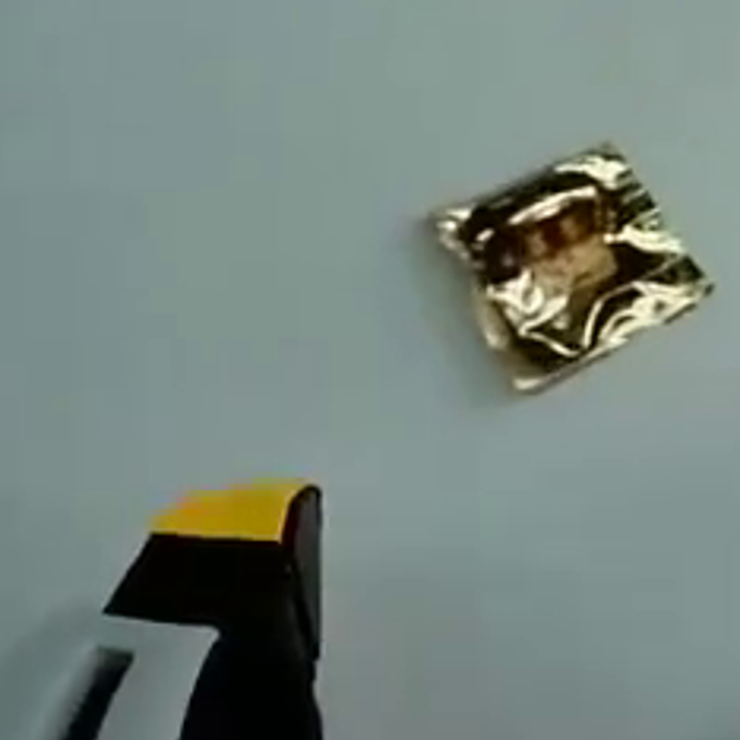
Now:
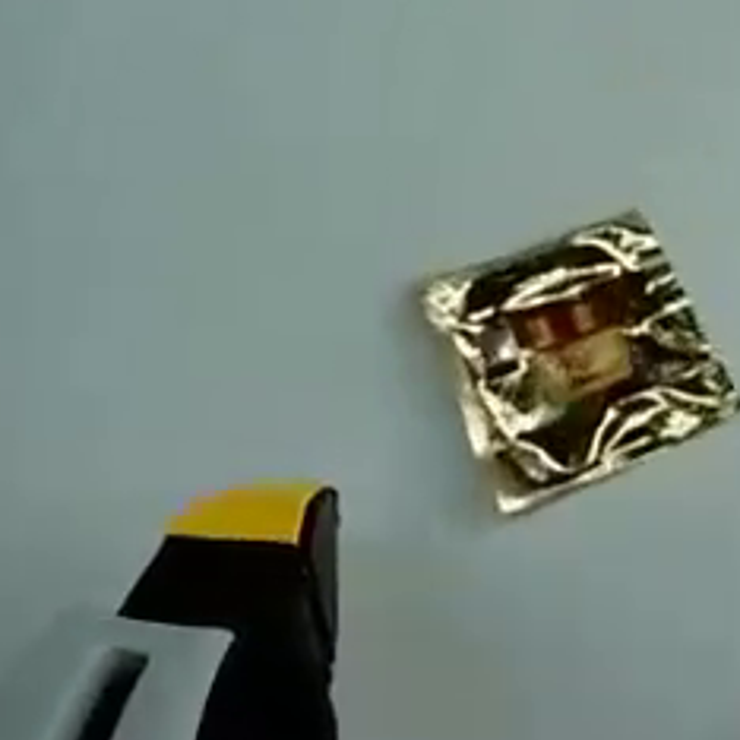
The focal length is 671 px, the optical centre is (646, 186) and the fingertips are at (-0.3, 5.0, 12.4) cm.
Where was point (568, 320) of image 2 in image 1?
[558, 231]
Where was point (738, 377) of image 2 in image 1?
[708, 269]
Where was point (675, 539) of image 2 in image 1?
[668, 407]
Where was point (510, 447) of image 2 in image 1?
[520, 338]
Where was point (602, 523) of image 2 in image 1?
[603, 402]
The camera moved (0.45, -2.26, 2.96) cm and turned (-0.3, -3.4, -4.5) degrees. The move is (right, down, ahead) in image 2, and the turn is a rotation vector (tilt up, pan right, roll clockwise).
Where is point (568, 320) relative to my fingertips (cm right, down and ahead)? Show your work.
Match in image 1: (558, 231)
Lens distortion: small
Without the rotation = (558, 231) rotated by (0.3, 3.4, 4.5) degrees = (595, 222)
Disparity in y = 222 − 320 = -98 px
Pixels from centre = 222 − 186 = 36 px
Depth = (focal length × move down − pixels from centre × move ahead) / disparity = (671 × (-2.26) − 36 × 2.96) / (-98) = (-1516.46 − 106.56) / (-98) = -1623.02 / (-98) = 16.6 cm
Right of the camera = (x − centre x) × depth / focal length = (568 − 646) × 16.6 / 671 = -1.9 cm
Down from the camera = (y − centre y) × depth / focal length = (320 − 186) × 16.6 / 671 = 3.3 cm
Offset = (right, down, depth) − fingertips = (-1.9, 3.3, 16.6) − (-0.3, 5.0, 12.4) = (-1.6, -1.7, 4.2) cm
Would closing now pinch that exact spot? no
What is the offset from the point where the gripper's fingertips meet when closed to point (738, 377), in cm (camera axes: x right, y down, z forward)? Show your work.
Match in image 1: (708, 269)
Lens distortion: small
Without the rotation = (708, 269) rotated by (0.3, 3.4, 4.5) degrees = (742, 272)
Disparity in y = 272 − 377 = -105 px
Pixels from centre = 272 − 186 = 86 px
Depth = (focal length × move down − pixels from centre × move ahead) / disparity = (671 × (-2.26) − 86 × 2.96) / (-105) = (-1516.46 − 254.56) / (-105) = -1771.02 / (-105) = 16.9 cm
Right of the camera ≈ 2.4 cm
Down from the camera ≈ 5.0 cm
Offset = (right, down, depth) − fingertips = (2.4, 5.0, 16.9) − (-0.3, 5.0, 12.4) = (2.7, 0.0, 4.5) cm
Would closing now pinch that exact spot? no
